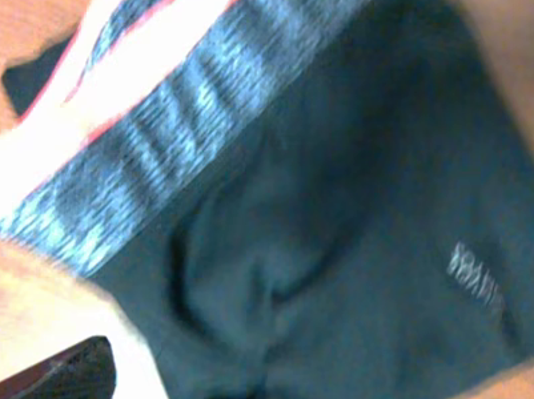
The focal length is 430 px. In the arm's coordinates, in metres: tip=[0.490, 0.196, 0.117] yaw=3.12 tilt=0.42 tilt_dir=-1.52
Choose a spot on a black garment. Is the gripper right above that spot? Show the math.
Black garment: pixel (309, 298)
Where the gripper would land: (336, 285)
Error right in the picture ≈ -0.014 m
Error up in the picture ≈ -0.006 m
Picture right, in the arm's axes = (cos(yaw), sin(yaw)) = (cos(3.12), sin(3.12)) = (-1.000, 0.022)
Picture up, in the arm's axes = (-sin(yaw), cos(yaw)) = (-0.022, -1.000)
Move = error right × picture right + error up × picture up = -0.014 × (-1.000, 0.022) + (-0.006) × (-0.022, -1.000) = (0.014, 0.006) m
Target = tip + move = (0.490, 0.196) + (0.014, 0.006) = (0.504, 0.202) m
Length of the move = √(0.014² + 0.006²) = 0.015 m
Lined up (within 0.02 m)? 0.015 < 0.02, so yes
